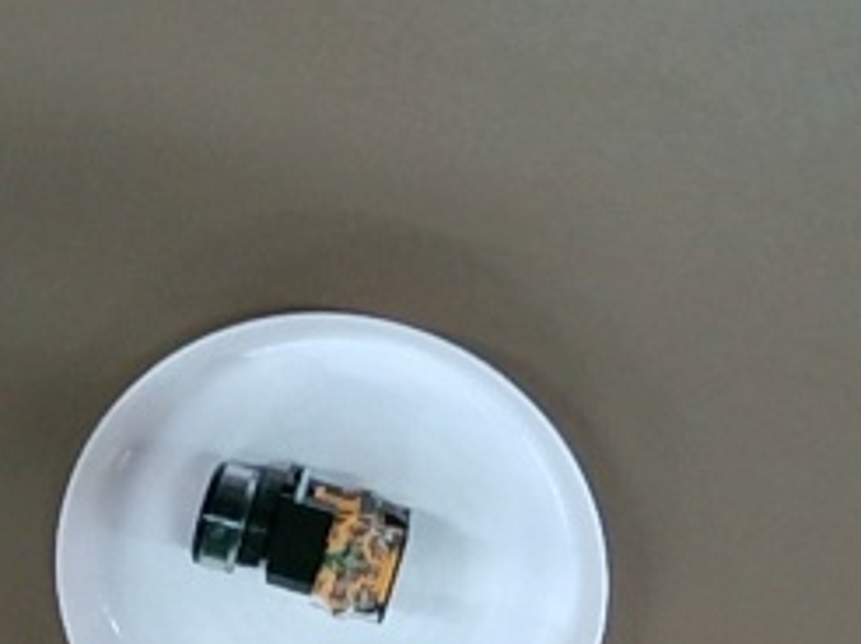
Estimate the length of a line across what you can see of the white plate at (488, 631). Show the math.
Physical span ≈ 18.0 cm
Edges: (57, 574), (603, 574)
Span in the image = 603 - 57 = 546 px
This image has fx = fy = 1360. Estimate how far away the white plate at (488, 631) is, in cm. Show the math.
Depth = focal length * physical span / span in the image = 1360 * 18.0 / 546 = 44.8 cm
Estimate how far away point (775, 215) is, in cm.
42.5
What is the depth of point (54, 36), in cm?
41.9
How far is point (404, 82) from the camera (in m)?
0.42
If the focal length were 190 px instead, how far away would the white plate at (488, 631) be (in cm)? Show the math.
Depth = focal length * physical span / span in the image = 190 * 18.0 / 546 = 6.3 cm
